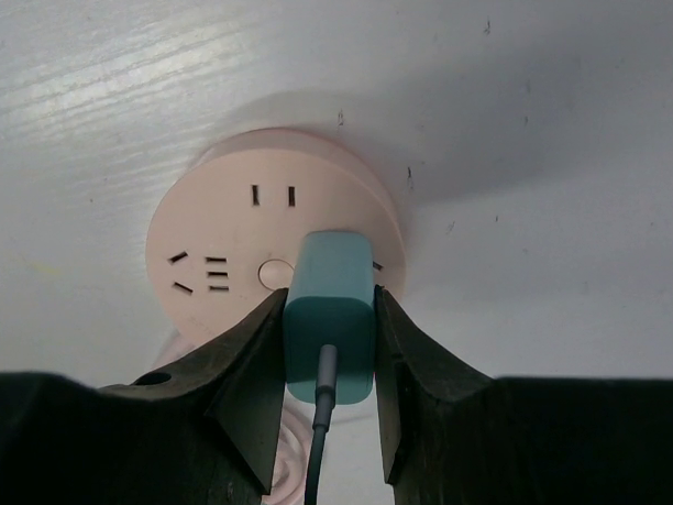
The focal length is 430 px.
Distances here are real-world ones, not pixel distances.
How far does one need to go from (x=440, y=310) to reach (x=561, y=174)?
0.080m

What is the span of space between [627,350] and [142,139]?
248mm

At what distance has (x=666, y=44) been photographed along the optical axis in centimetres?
15.1

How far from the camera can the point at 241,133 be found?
16.5cm

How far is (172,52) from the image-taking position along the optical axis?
15.4 centimetres

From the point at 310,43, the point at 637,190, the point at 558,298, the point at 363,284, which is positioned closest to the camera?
the point at 363,284

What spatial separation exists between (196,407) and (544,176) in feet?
0.533

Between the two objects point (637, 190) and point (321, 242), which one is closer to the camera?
point (321, 242)

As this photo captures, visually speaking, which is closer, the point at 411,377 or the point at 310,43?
the point at 411,377

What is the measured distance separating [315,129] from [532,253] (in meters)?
0.110

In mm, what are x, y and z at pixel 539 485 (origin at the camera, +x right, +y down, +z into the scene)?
(14, 16, 29)

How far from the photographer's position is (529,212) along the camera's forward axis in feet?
0.597

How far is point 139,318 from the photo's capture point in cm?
20.9

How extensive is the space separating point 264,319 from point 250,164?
0.186ft

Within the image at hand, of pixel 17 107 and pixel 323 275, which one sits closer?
pixel 323 275

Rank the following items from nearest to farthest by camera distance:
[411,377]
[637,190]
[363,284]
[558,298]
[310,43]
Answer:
1. [411,377]
2. [363,284]
3. [310,43]
4. [637,190]
5. [558,298]

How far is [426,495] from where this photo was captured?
66 mm

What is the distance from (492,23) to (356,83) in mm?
52

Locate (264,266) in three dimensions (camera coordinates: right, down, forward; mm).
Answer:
(-27, 5, 162)

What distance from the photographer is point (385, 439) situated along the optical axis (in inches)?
4.32

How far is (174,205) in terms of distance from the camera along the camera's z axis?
15.2 centimetres

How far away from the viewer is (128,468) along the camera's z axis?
0.052 m

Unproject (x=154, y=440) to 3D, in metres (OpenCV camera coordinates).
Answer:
(-0.022, 0.023, 0.053)
